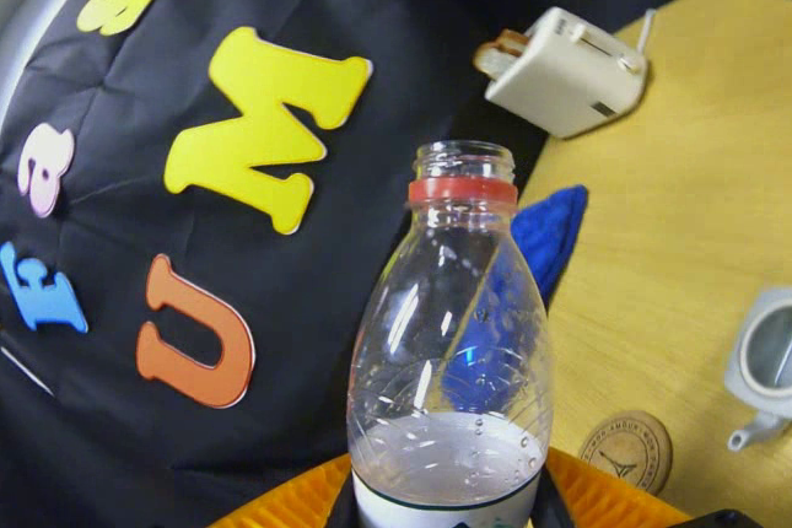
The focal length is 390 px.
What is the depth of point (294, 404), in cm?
65.7
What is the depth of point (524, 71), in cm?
39.9
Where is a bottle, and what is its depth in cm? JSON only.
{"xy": [452, 376], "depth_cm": 9.0}
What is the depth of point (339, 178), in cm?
56.2
